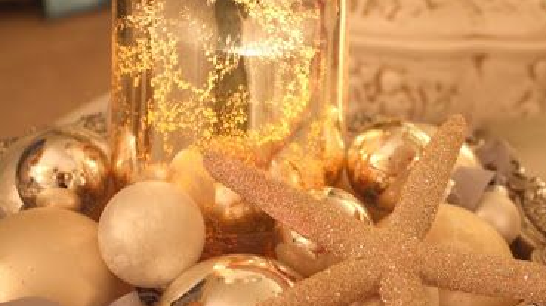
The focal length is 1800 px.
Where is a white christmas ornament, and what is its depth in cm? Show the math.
Location: (151, 234)
Edges: (114, 272), (187, 194)
Size in pixels = √((187 - 114)² + (272 - 194)²) = 107 px
Physical size ≈ 4.5 cm
Distance = focal length × physical size / size in pixels = 1800 × 4.5 / 107 = 75.7 cm
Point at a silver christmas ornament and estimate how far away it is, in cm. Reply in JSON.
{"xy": [224, 303], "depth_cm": 71.4}
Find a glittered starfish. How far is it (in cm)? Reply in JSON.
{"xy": [388, 278], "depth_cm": 71.7}
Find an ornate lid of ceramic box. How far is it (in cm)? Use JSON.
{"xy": [449, 2], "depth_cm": 111.6}
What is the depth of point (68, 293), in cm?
75.2
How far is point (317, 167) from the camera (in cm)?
83.0
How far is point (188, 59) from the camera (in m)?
0.797
